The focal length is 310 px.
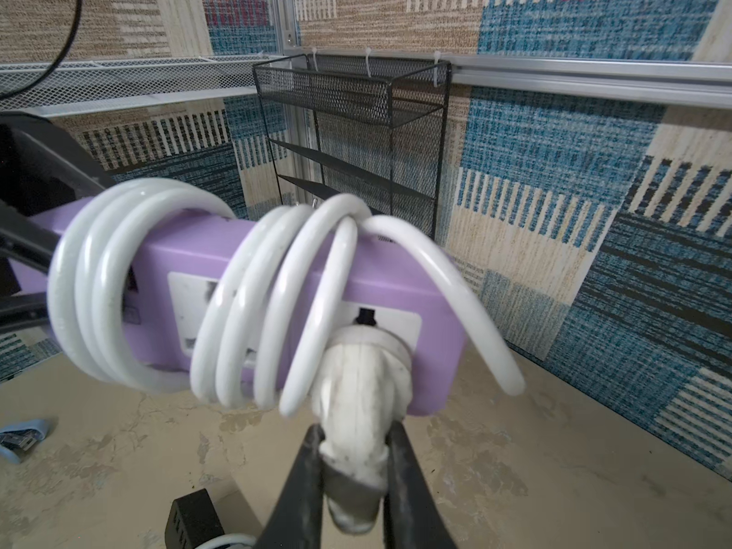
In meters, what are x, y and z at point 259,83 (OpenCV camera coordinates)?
(-0.190, -0.316, 0.535)

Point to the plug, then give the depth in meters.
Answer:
(359, 380), 0.090 meters

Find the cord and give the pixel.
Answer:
[78,284]

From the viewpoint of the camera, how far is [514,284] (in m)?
0.523

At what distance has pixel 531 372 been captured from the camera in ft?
1.659

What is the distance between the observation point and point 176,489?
36.8 centimetres

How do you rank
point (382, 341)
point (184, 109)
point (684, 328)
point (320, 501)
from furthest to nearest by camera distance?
point (184, 109), point (684, 328), point (382, 341), point (320, 501)

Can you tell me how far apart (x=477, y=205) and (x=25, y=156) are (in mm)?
512

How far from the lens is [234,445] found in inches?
16.10

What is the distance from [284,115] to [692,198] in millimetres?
713

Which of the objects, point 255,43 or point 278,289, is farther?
point 255,43

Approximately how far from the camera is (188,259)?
0.099 meters

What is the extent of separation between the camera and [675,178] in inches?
13.48

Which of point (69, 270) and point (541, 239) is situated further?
point (541, 239)

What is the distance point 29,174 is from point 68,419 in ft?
1.578

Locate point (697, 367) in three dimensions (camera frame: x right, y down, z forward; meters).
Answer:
(0.398, 0.104, 0.393)

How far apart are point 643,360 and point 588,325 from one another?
70 mm

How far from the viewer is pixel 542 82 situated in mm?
356

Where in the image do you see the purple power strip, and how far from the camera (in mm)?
[201, 248], 101 mm

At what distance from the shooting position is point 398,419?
0.339 ft
